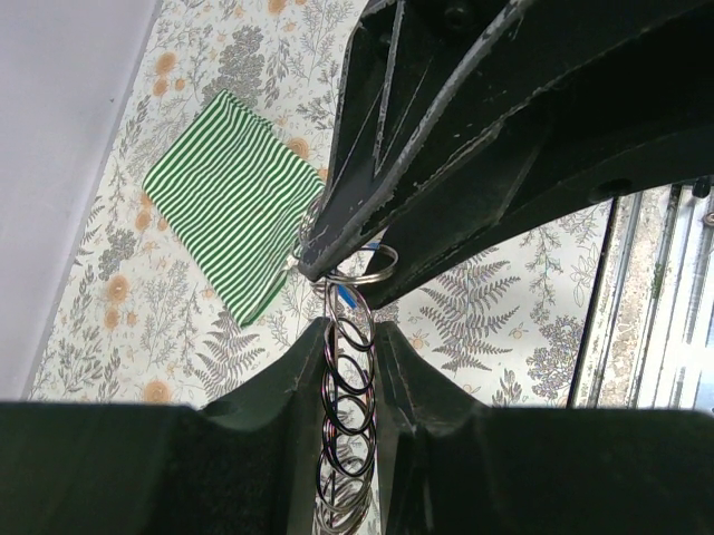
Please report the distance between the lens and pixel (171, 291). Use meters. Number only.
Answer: 0.584
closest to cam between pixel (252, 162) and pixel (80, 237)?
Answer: pixel (252, 162)
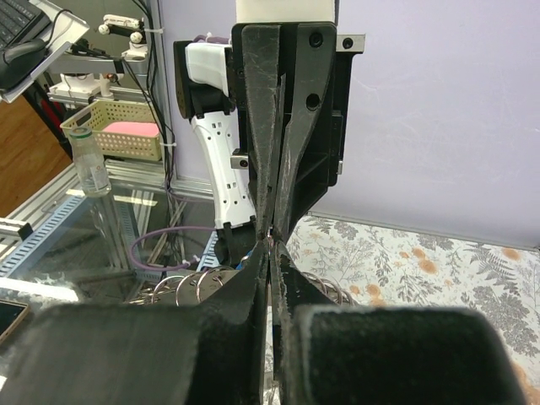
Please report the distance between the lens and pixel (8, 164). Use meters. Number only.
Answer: 1.868
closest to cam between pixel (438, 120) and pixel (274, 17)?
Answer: pixel (274, 17)
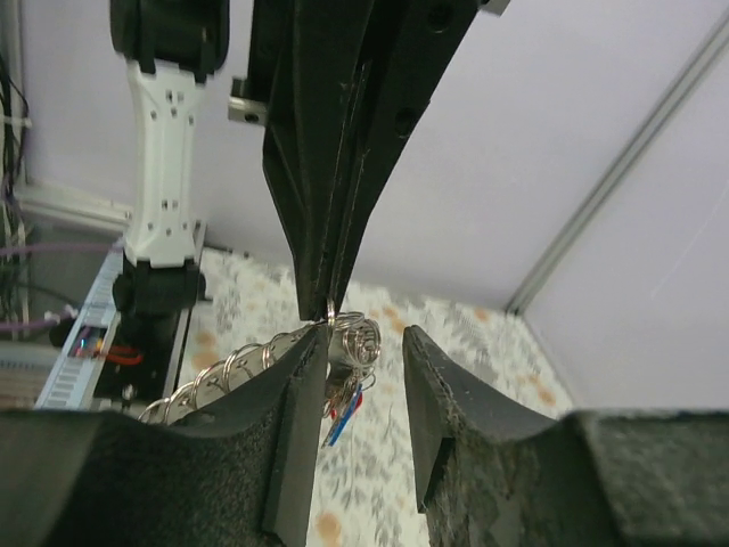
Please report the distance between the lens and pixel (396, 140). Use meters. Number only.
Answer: 0.153
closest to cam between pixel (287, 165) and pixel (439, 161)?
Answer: pixel (287, 165)
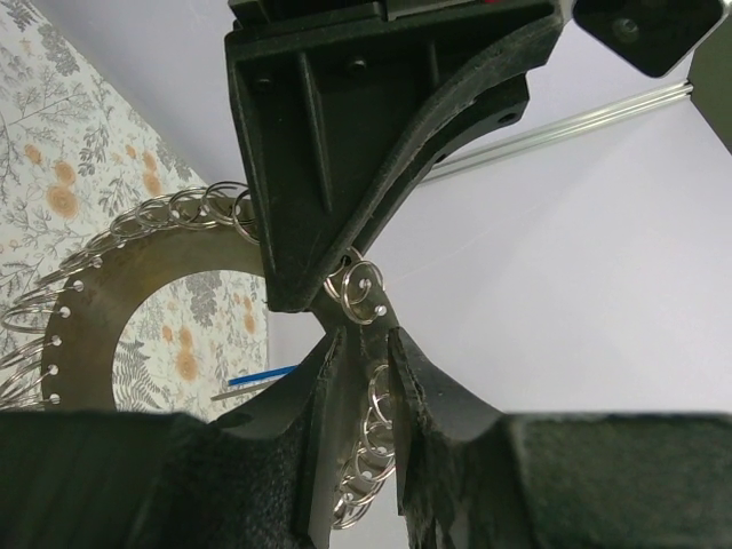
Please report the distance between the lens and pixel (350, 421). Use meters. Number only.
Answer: 0.153
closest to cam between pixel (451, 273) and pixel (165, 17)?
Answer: pixel (165, 17)
